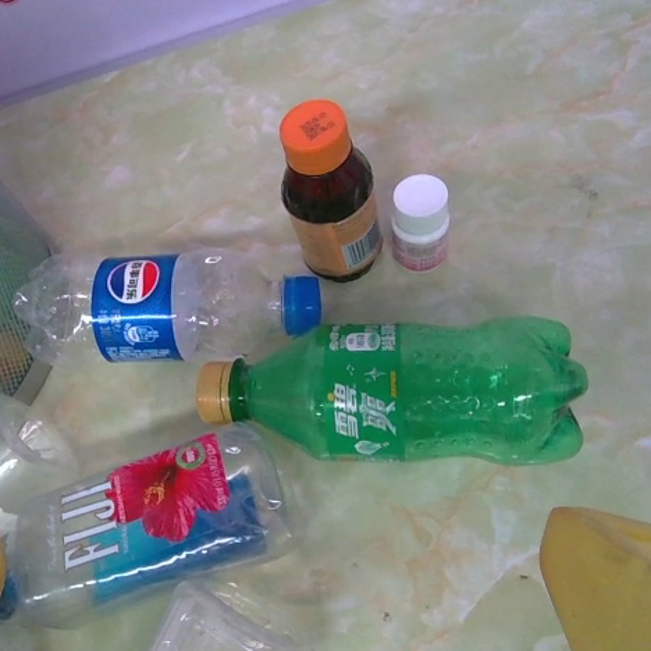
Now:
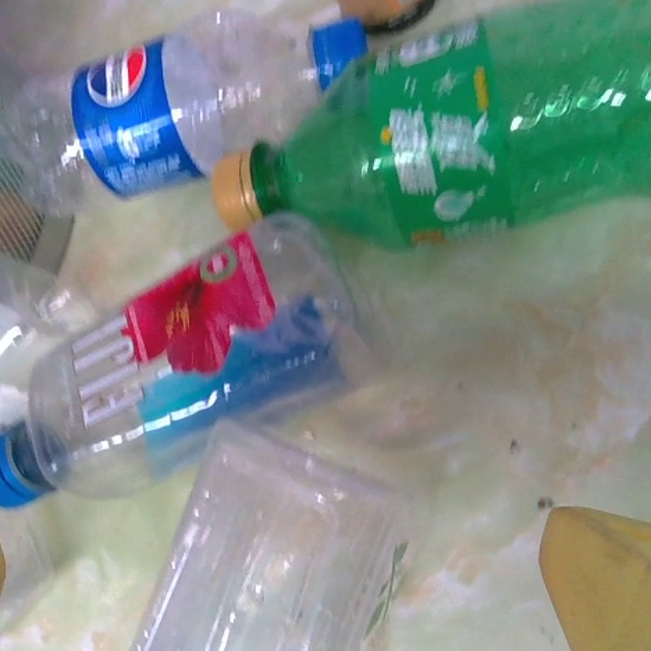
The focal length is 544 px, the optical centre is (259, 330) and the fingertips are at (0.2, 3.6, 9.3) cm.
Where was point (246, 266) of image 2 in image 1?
[212, 462]
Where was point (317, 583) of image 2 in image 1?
out of view
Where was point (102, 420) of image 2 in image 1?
[81, 565]
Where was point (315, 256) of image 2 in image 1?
[262, 463]
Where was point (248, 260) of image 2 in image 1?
[213, 457]
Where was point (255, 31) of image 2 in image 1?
[244, 271]
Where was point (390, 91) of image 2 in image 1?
[337, 366]
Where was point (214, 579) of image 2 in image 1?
out of view
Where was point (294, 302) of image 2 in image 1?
[243, 495]
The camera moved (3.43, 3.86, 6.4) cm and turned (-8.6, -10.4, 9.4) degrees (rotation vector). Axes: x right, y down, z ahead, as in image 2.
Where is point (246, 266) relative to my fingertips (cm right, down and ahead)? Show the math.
Same point in image 1: (212, 462)
Lens distortion: small
Without the rotation = (212, 462) rotated by (8.6, 10.4, -9.4) degrees = (326, 376)
Parallax in y = 376 - 266 = 110 px
Pixels from centre = 376 - 330 = 46 px
Depth = (focal length * move down - pixels from centre * move ahead) / parallax = (544 * 3.86 - 46 * 6.4) / 110 = (2099.84 - 294.4) / 110 = 1805.44 / 110 = 16.4 cm
Right of the camera = (x - centre x) * depth / focal length = (246 - 259) * 16.4 / 544 = -0.4 cm
Down from the camera = (y - centre y) * depth / focal length = (266 - 330) * 16.4 / 544 = -1.9 cm
Offset = (right, down, depth) - fingertips = (-0.4, -1.9, 16.4) - (0.2, 3.6, 9.3) = (-0.6, -5.5, 7.1) cm
If I closed now, would that point be between the fingertips? no
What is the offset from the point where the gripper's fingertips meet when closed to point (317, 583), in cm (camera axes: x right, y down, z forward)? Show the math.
Same point in image 1: out of view, so can't triangulate
Depth by eye ~ 13.2 cm
Right of the camera = (x - centre x) * depth / focal length = (317 - 259) * 13.2 / 544 = 1.4 cm
Down from the camera = (y - centre y) * depth / focal length = (583 - 330) * 13.2 / 544 = 6.1 cm
Offset = (right, down, depth) - fingertips = (1.4, 6.1, 13.2) - (0.2, 3.6, 9.3) = (1.2, 2.5, 3.9) cm
If I closed now, would that point be between the fingertips? no
